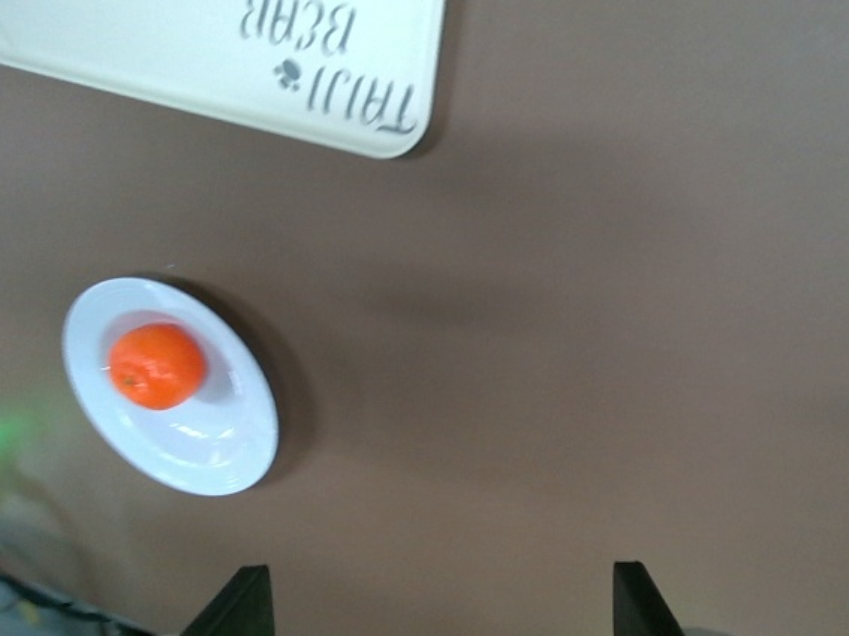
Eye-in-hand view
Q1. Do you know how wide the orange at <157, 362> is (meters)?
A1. Roughly 0.076 meters.

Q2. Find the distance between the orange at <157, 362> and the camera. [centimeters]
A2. 48.1 centimeters or so.

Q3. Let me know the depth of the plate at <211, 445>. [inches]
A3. It's 21.7 inches away.

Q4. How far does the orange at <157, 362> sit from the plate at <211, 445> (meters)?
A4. Approximately 0.106 meters.

